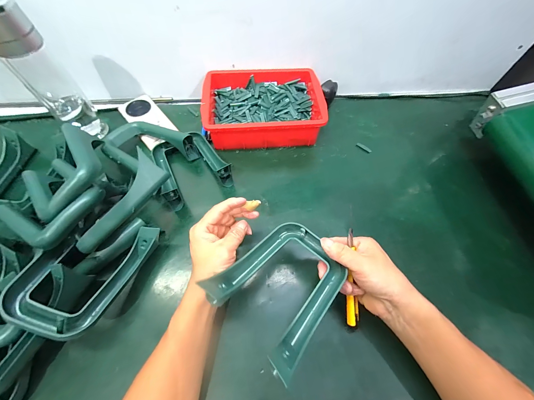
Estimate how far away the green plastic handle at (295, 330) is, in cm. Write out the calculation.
Endpoints: (198, 282), (289, 383)
Real span: about 16.6 cm
Span in pixels = sqrt((289 - 198)^2 + (383 - 282)^2) = 136 px
Focal length: about 230 px
Distance from the camera = focal length * real span / span in pixels = 230 * 16.6 / 136 = 28.1 cm
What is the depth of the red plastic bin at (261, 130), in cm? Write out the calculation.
Endpoints: (200, 111), (327, 106)
Real span: about 28.4 cm
Span in pixels = sqrt((327 - 200)^2 + (111 - 106)^2) = 127 px
Distance from the camera = focal length * real span / span in pixels = 230 * 28.4 / 127 = 51.4 cm
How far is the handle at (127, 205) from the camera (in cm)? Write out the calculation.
Endpoints: (148, 157), (86, 254)
Real span: about 16.3 cm
Span in pixels = sqrt((148 - 86)^2 + (254 - 157)^2) = 115 px
Distance from the camera = focal length * real span / span in pixels = 230 * 16.3 / 115 = 32.6 cm
